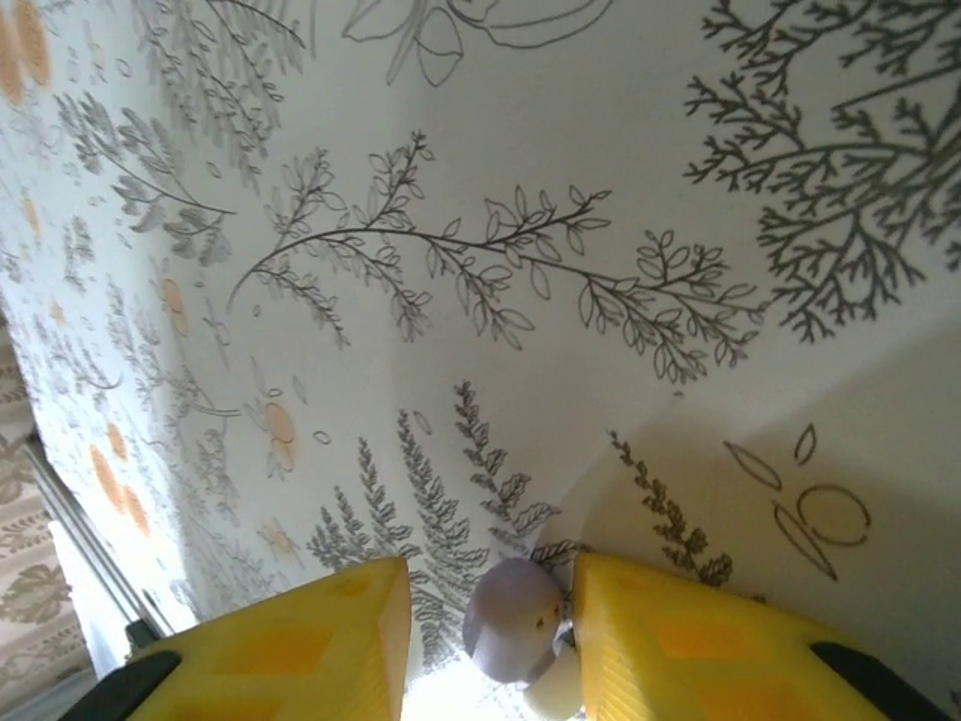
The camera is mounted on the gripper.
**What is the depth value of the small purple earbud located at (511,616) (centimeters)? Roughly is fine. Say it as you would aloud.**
Nine centimetres.

